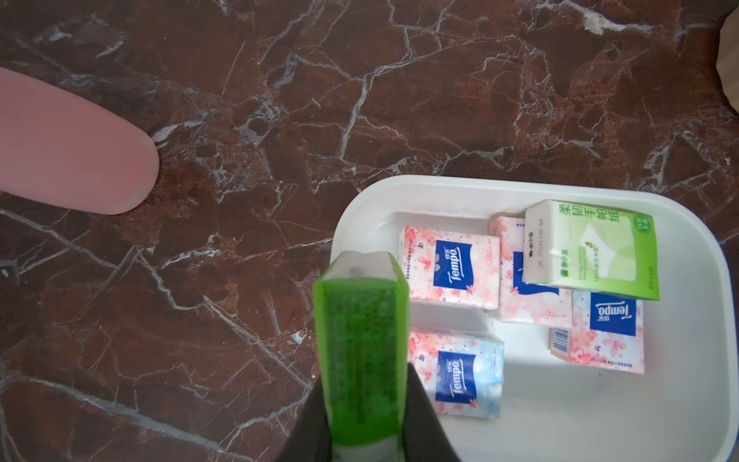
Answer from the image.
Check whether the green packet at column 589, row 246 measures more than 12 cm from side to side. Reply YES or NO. NO
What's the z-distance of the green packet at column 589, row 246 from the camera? approx. 16.6 cm
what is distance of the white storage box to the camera approx. 19.7 cm
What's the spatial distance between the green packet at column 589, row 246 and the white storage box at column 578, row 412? approx. 12.6 cm
